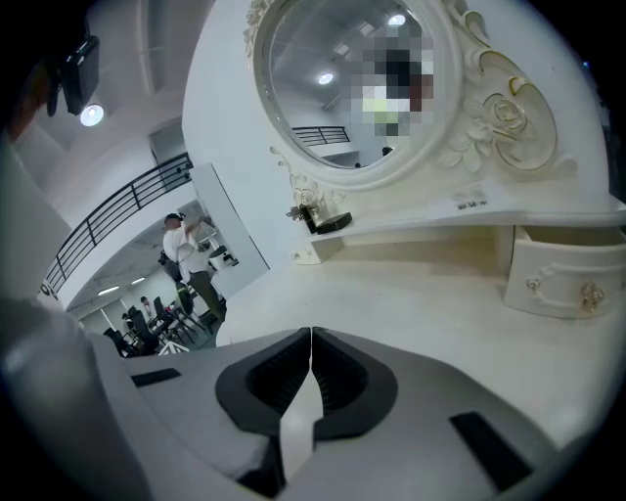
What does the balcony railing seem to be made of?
Black metal, it seems.
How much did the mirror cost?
Can't tell from the photo.
Which one is more in the foreground, the point at x=385, y=231 or the point at x=414, y=338?
point at x=414, y=338
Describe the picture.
A gripper points at a cream vanity with an ornate round mirror and an open drawer, while a person in a white top stands in the room behind, below a railed balcony.
Compared with the point at x=281, y=305, is the tabletop at x=411, y=295 closer to the camera? True or false?
True
